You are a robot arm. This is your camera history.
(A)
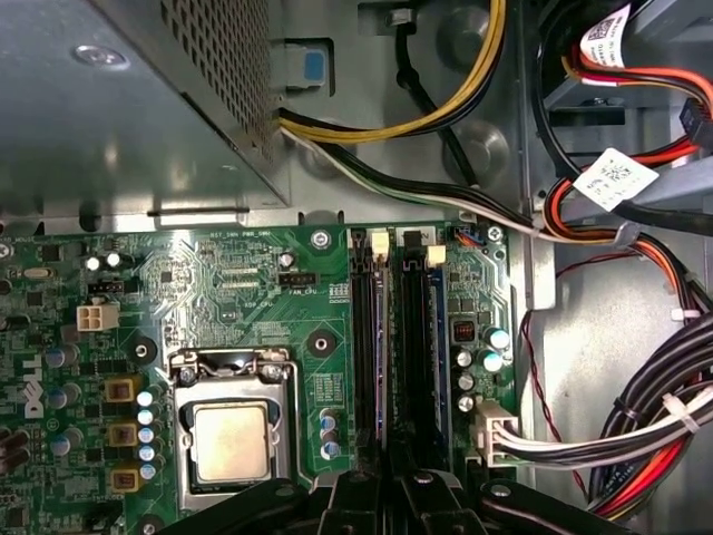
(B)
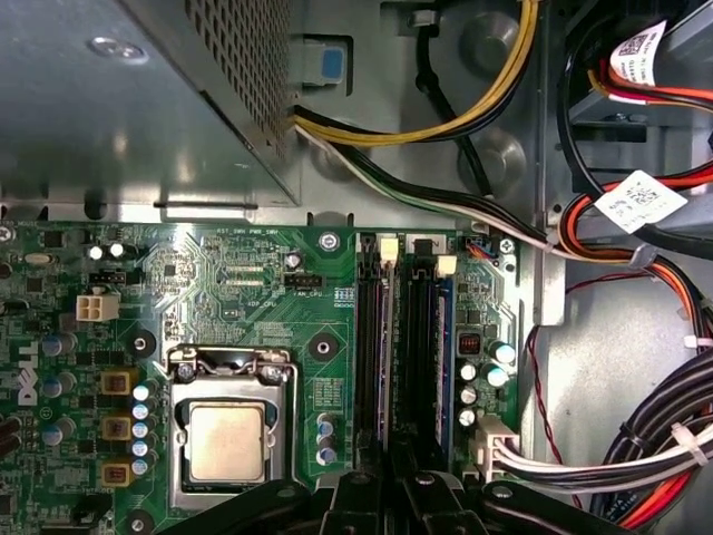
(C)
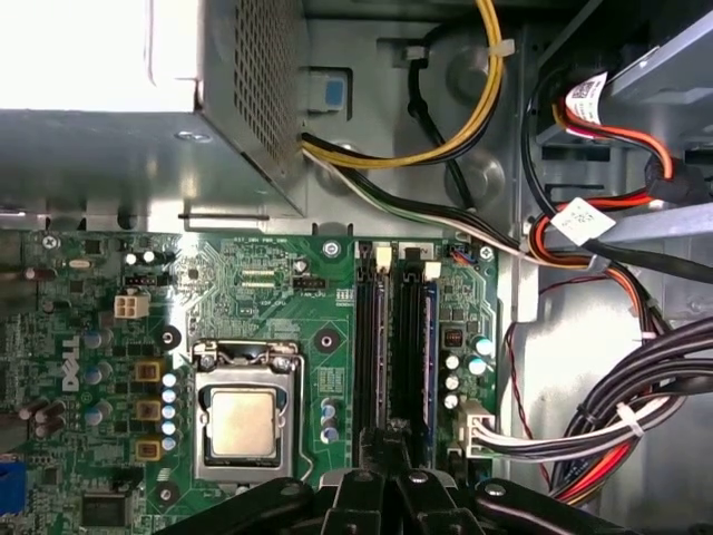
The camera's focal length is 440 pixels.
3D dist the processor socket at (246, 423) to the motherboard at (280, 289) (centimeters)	6
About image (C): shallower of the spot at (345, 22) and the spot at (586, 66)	spot at (586, 66)
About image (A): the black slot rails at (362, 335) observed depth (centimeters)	17
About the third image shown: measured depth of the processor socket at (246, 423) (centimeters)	20
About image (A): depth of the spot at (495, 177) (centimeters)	20
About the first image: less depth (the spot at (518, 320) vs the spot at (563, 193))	spot at (563, 193)
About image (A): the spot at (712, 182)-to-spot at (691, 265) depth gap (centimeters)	11
